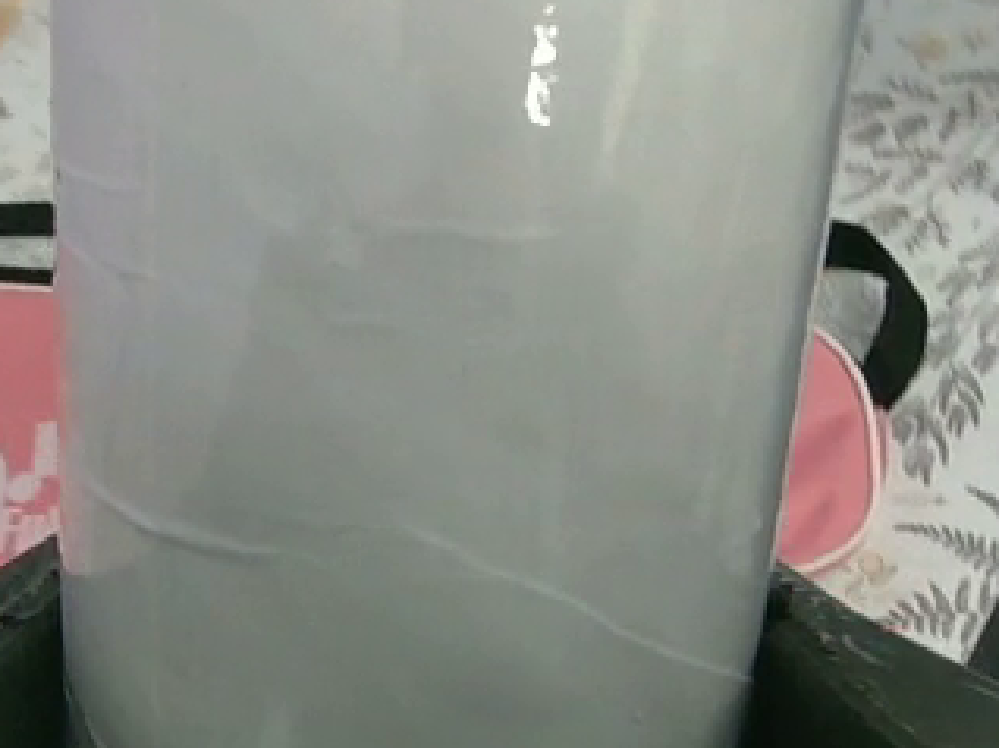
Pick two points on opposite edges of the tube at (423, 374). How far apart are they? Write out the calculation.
Real span ≈ 5.4 cm
Edge pixels: (67, 374), (799, 374)
Span in pixels = 799 − 67 = 732 px
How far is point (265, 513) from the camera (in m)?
0.081
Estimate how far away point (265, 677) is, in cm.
8.5
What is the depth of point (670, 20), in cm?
7.5
